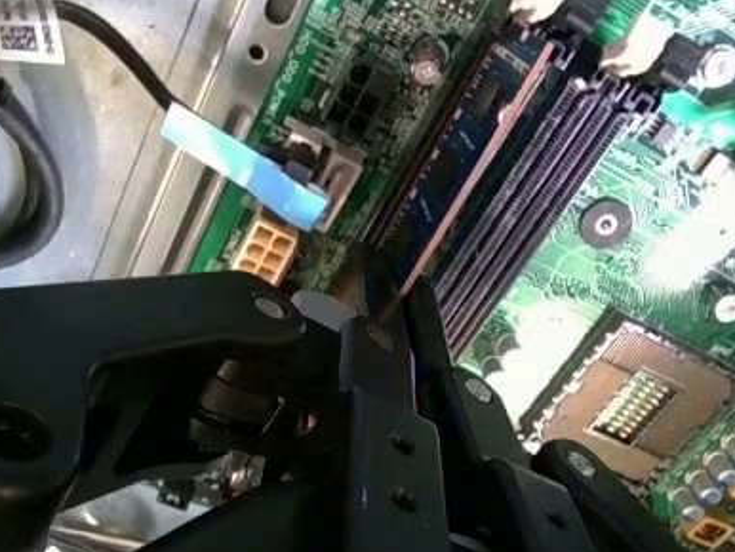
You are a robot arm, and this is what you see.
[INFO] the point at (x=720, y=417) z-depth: 20 cm
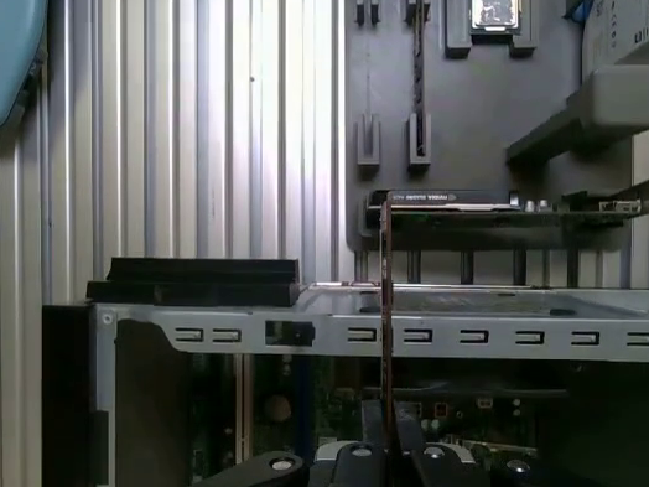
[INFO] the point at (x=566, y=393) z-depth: 20 cm
